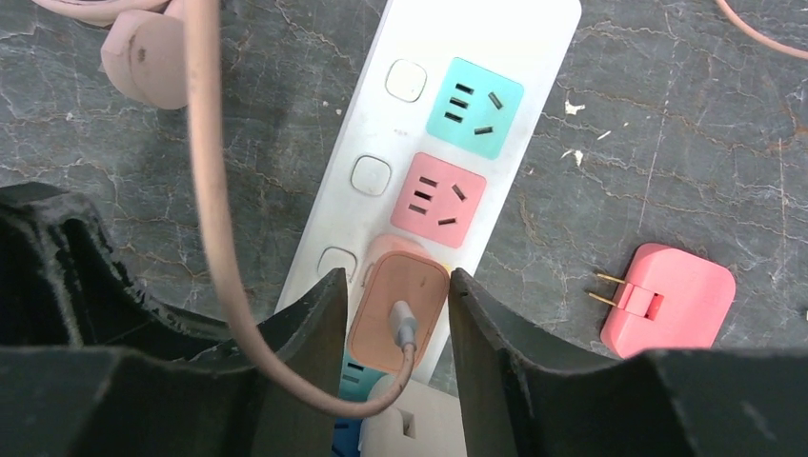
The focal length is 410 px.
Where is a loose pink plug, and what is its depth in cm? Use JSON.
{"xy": [672, 300], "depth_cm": 21.4}
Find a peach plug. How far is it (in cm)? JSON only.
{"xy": [391, 319], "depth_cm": 14.0}
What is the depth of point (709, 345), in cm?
22.0
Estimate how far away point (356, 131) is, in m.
0.171
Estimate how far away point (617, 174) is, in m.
0.218
